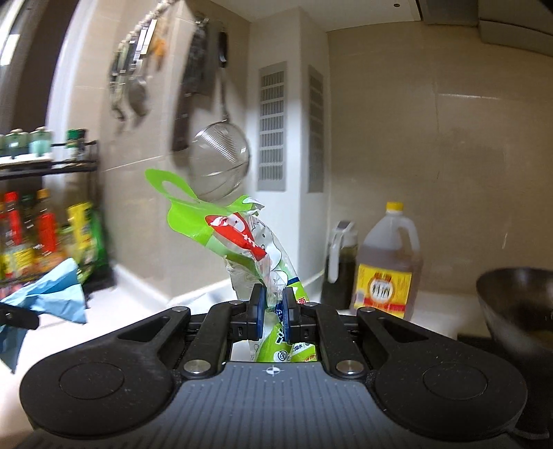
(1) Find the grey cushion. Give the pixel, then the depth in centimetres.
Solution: grey cushion not found
(2) please estimate depth for the dark bottle located at x=339, y=266
Give it in centimetres.
Solution: 55.2 cm
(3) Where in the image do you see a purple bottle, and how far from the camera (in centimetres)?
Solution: not in view
(4) Where in the image do you see the oil jug, and how far from the camera (in centimetres)?
Solution: x=387, y=269, 47.5 cm
